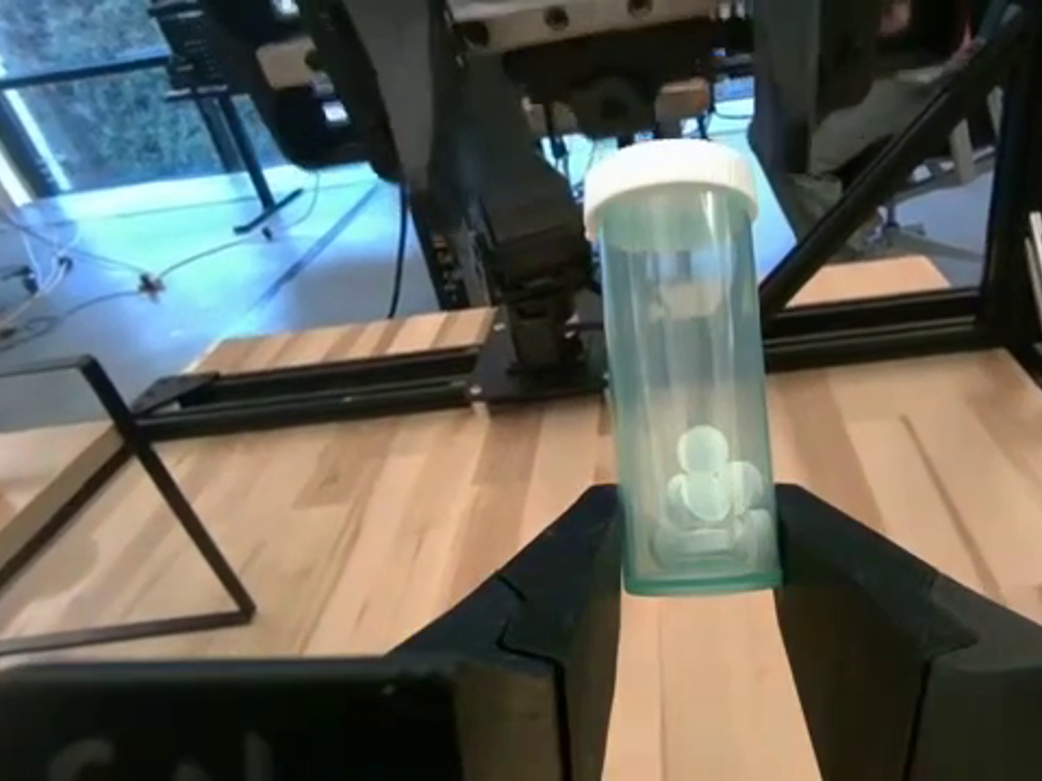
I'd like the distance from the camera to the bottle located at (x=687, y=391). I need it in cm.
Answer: 10.2 cm
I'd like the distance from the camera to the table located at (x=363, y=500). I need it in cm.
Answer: 50.0 cm
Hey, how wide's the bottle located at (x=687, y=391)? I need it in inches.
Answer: 0.9 in
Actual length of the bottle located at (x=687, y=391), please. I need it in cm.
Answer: 6.5 cm
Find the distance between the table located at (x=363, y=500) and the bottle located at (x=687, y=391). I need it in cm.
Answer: 45.0 cm
